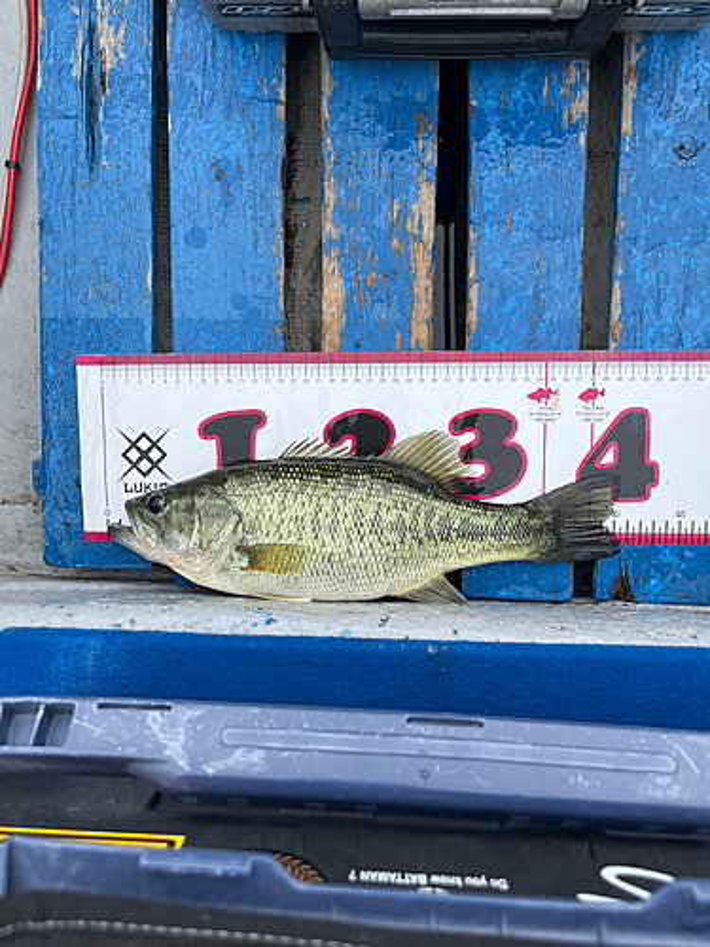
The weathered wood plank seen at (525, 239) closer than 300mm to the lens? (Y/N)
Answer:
N.
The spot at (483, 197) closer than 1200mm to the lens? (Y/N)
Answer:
Y.
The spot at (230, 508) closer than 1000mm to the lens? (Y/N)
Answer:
Y.
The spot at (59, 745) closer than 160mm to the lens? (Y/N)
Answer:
N.
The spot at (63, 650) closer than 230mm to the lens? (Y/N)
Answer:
N.
